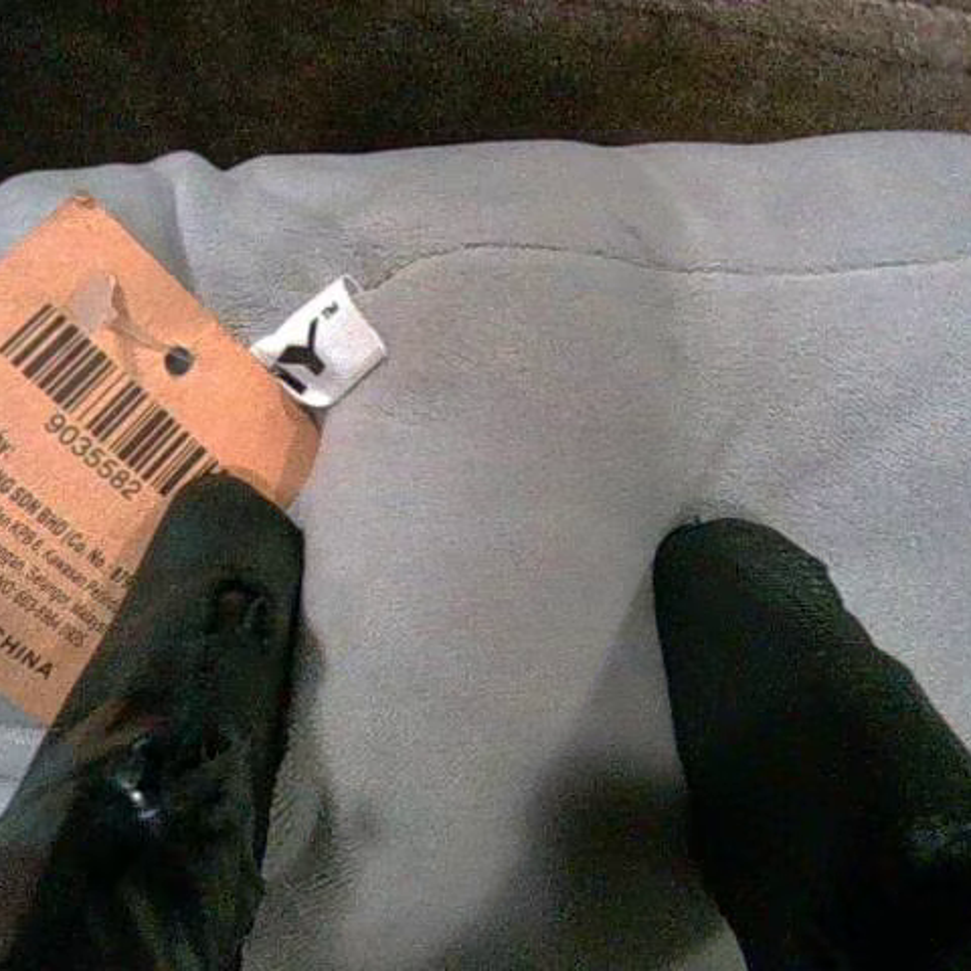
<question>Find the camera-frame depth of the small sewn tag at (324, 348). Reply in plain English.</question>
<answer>It's roughly 9.7 cm from the lens.</answer>
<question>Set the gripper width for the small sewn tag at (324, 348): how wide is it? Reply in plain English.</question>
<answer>Best guess: 1.3 cm.</answer>
